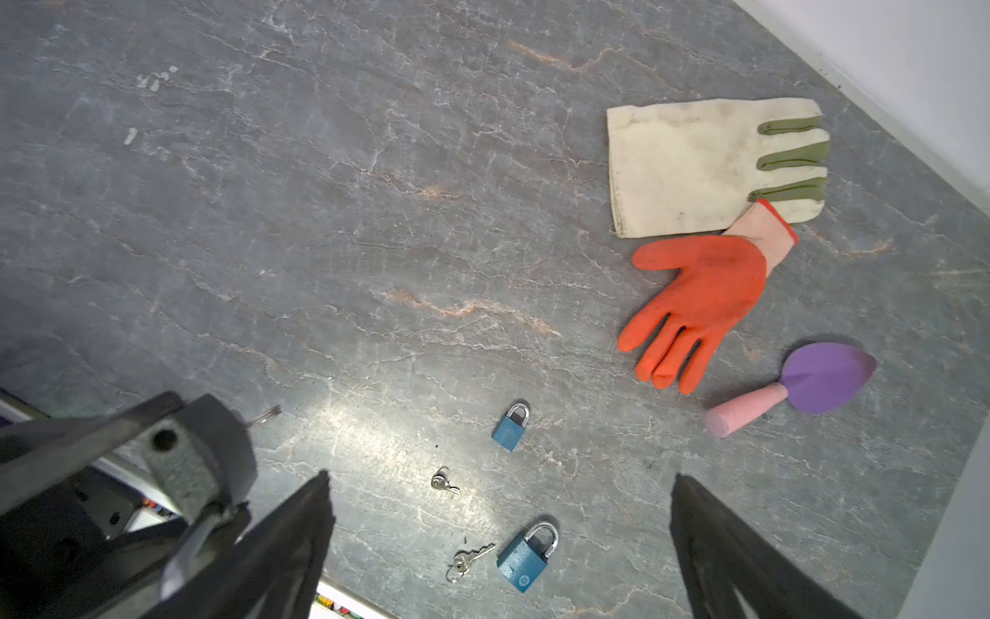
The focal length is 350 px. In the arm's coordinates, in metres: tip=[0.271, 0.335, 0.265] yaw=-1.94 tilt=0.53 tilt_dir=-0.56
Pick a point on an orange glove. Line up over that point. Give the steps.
Orange glove: pixel (696, 300)
Going straight down, the gripper lands at: (468, 367)
Gap right in the image ≈ 0.231 m
Gap up in the image ≈ 0.060 m
Image right, in the arm's axes = (cos(yaw), sin(yaw)) = (cos(-1.94), sin(-1.94)) = (-0.361, -0.933)
Image up, in the arm's axes = (-sin(yaw), cos(yaw)) = (0.933, -0.361)
Move = gap right × image right + gap up × image up = 0.231 × (-0.361, -0.933) + 0.060 × (0.933, -0.361) = (-0.027, -0.237) m
Target = tip + move = (0.271, 0.335) + (-0.027, -0.237) = (0.244, 0.098) m
Distance to move = √((-0.027)² + (-0.237)²) = 0.239 m
Lined up to begin with (within 0.02 m)? 0.239 ≥ 0.02, so no
